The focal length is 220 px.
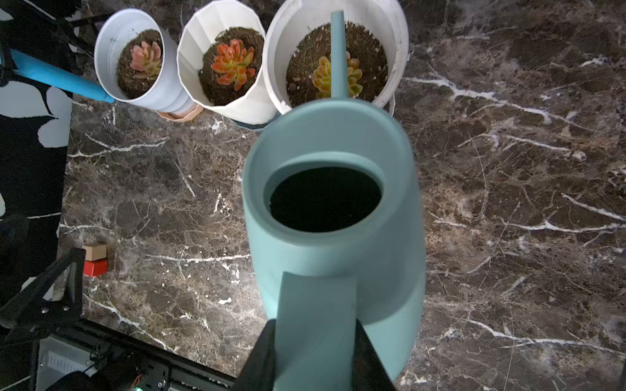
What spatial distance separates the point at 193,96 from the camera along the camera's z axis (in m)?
0.31

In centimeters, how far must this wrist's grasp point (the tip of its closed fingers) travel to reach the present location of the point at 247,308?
38.9

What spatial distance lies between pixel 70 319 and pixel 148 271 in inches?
9.38

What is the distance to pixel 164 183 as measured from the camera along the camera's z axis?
471mm

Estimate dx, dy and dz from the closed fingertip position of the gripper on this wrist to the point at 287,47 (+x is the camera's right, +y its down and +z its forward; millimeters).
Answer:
(-31, -242, 199)

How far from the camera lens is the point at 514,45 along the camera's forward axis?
0.34 m

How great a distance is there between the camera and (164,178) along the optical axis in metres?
0.47

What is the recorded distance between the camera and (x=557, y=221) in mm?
327

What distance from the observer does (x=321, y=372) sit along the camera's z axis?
0.218 ft

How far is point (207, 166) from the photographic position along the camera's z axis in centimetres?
44.9

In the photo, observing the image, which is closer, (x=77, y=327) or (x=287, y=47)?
(x=287, y=47)

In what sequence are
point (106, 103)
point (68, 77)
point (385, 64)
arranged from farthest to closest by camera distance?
1. point (106, 103)
2. point (68, 77)
3. point (385, 64)

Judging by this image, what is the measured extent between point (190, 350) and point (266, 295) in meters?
0.50

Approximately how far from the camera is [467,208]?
0.35m

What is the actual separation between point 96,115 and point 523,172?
85.1cm

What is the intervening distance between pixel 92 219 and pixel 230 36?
50.9cm

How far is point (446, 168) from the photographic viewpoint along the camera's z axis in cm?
35.7

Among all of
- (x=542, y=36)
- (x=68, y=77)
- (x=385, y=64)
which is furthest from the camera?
(x=68, y=77)

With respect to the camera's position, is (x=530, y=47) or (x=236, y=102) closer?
(x=236, y=102)

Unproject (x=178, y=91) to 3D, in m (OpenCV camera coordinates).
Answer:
(-0.222, -0.174, 0.371)

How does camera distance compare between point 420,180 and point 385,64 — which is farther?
point 420,180

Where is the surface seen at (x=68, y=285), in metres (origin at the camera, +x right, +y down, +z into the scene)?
(-0.290, 0.095, 0.263)

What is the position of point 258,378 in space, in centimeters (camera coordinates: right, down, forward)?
(-1.4, 4.5, 6.0)

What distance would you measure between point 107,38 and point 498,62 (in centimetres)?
61.9

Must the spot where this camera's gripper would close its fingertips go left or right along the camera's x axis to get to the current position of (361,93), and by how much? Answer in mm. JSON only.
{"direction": "right", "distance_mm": 68}

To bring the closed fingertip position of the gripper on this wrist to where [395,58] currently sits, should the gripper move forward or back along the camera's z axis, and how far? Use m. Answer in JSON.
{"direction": "forward", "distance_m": 0.143}

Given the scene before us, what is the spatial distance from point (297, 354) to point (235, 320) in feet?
1.43
